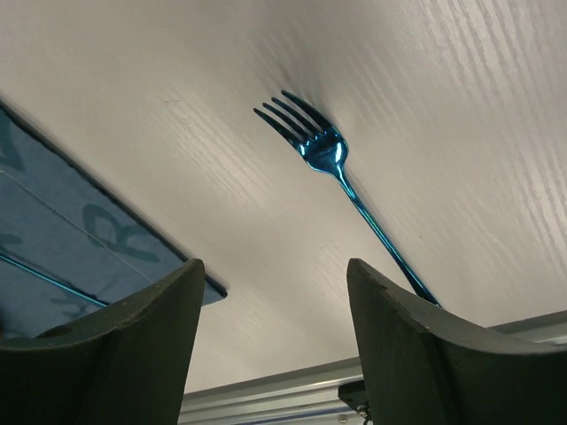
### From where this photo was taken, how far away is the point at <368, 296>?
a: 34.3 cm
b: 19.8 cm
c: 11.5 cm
c

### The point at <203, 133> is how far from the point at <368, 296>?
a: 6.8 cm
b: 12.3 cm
b

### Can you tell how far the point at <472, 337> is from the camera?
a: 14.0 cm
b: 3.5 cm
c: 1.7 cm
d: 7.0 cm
d

